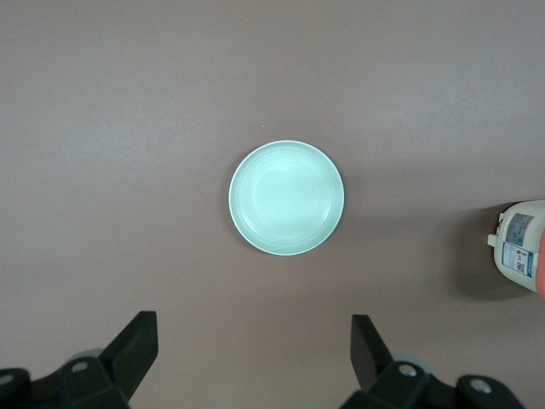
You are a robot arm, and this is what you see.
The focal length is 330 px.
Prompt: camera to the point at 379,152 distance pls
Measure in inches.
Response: 21 in

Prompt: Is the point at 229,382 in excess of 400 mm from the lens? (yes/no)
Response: Yes

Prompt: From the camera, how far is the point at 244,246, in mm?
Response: 562 mm

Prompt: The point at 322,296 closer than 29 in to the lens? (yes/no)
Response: Yes

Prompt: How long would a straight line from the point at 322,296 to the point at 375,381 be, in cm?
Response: 50 cm

